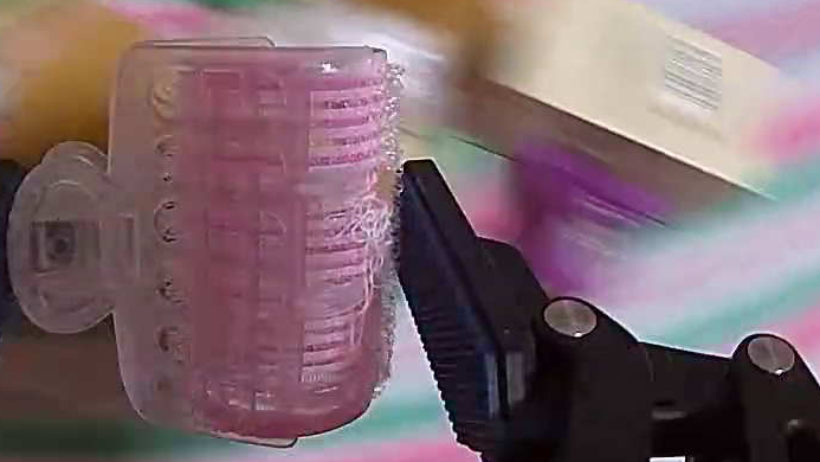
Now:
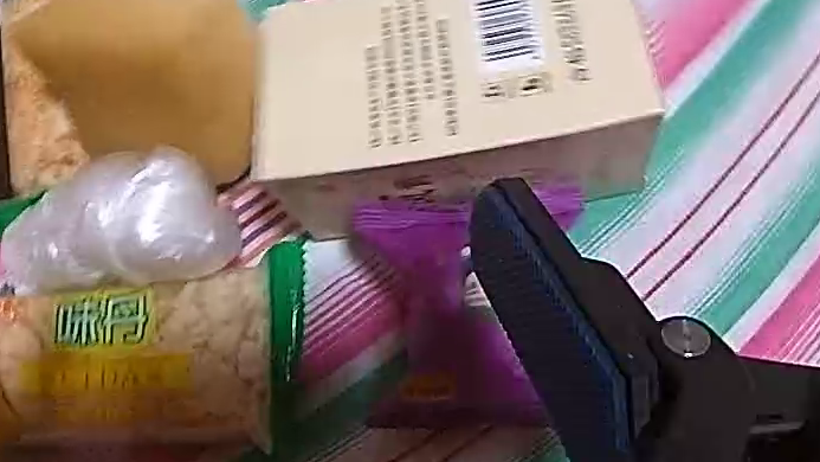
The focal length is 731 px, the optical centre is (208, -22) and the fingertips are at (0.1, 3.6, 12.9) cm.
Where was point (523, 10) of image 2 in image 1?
[696, 71]
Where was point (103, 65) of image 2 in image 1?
out of view
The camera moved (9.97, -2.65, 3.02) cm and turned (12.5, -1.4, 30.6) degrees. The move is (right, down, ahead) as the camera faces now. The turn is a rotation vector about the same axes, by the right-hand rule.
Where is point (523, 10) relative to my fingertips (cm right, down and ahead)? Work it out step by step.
In image 1: (696, 71)
Lens distortion: too large to triangulate
Estimated depth ≈ 16.4 cm
Right of the camera ≈ 7.6 cm
Down from the camera ≈ 0.7 cm
From the fingertips = (right, down, depth) - fingertips = (7.6, 0.7, 16.4) - (0.1, 3.6, 12.9) = (7.5, -2.9, 3.5) cm
Would the fingertips close on that exact spot? no
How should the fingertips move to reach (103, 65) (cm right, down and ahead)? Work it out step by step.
In image 1: out of view, so can't triangulate
Estimated depth ≈ 21.0 cm
Right of the camera = (x - centre x) × depth / focal length = (103 - 208) × 21.0 / 731 = -3.0 cm
Down from the camera = (y - centre y) × depth / focal length = (65 - (-22)) × 21.0 / 731 = 2.5 cm
From the fingertips = (right, down, depth) - fingertips = (-3.0, 2.5, 21.0) - (0.1, 3.6, 12.9) = (-3.1, -1.1, 8.1) cm
Would the fingertips close on that exact spot? no
